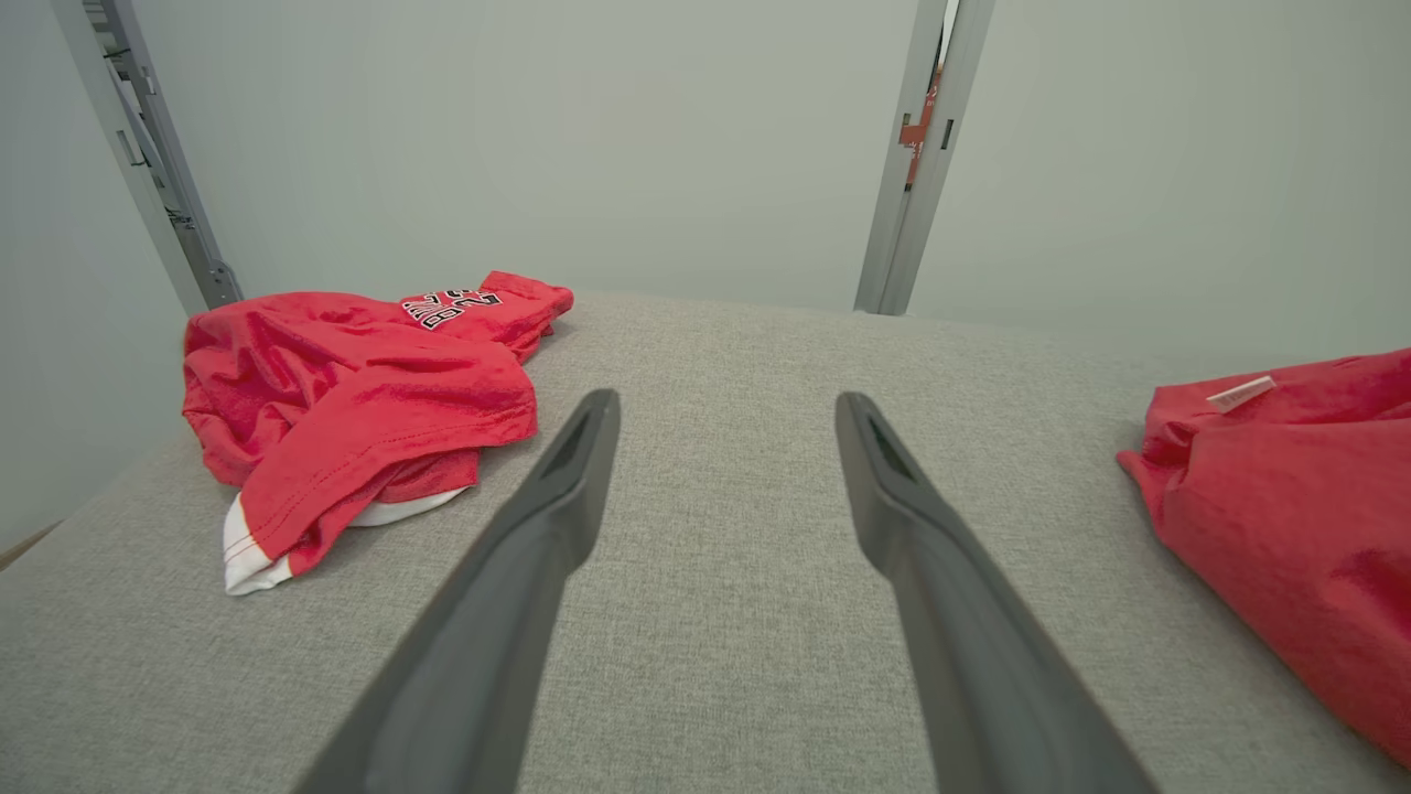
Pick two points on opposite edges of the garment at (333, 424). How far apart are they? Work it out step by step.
Real size ~ 15.2 cm
Opposite edges: (204, 457), (527, 377)
Apparent size = sqrt((527 - 204)**2 + (457 - 377)**2) = 333 px
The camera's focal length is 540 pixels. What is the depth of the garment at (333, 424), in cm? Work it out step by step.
Depth = focal length * real size / apparent size = 540 * 15.2 / 333 = 24.6 cm
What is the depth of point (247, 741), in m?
0.17
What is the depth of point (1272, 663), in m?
0.20
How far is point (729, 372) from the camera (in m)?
0.35
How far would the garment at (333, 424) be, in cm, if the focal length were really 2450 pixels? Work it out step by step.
Depth = focal length * real size / apparent size = 2450 * 15.2 / 333 = 111.8 cm
